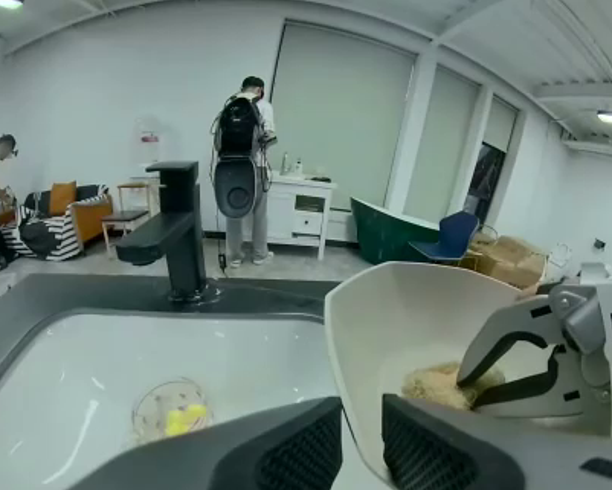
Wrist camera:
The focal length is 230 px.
Out of the pan near <406, 309> and pixel <505, 92>, which is closer in?
pan near <406, 309>
For this image, determine the depth of pixel <336, 136>. Use feet. Number only.
9
What's the straight distance from pixel <481, 135> over to the sponge near <432, 383> (feet)? Number only.
12
In this picture, how far from the camera is pixel <328, 168> (feet)? Number only.
9
How long would a straight line from pixel <328, 168> to the pan near <406, 309> be (feet)? Number only.
9
Say the depth of pixel <496, 130>. Use feet. Number only.
9
What is the depth value of pixel <557, 205> (feet)? Number only.
9
